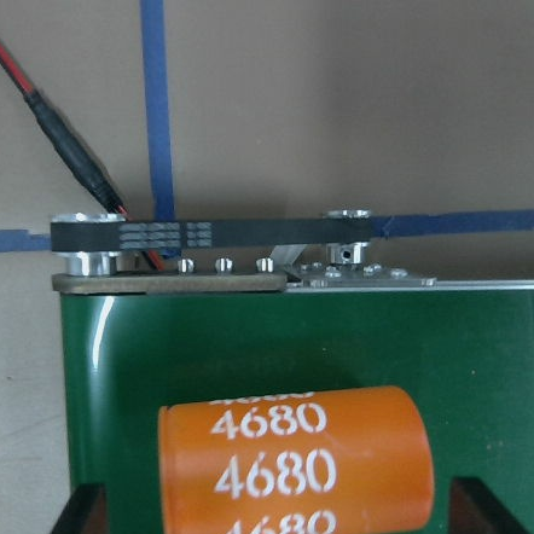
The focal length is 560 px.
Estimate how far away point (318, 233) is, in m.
0.22
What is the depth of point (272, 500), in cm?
16.8
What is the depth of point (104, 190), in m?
0.25
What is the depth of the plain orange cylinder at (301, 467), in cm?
17.4
